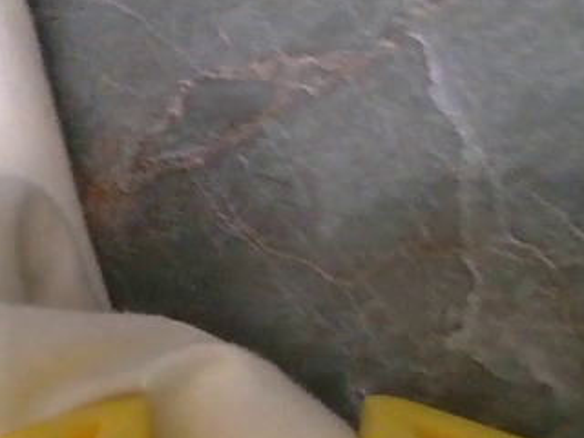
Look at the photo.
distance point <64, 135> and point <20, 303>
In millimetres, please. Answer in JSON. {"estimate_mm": 28}
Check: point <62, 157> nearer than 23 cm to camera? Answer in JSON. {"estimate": true}
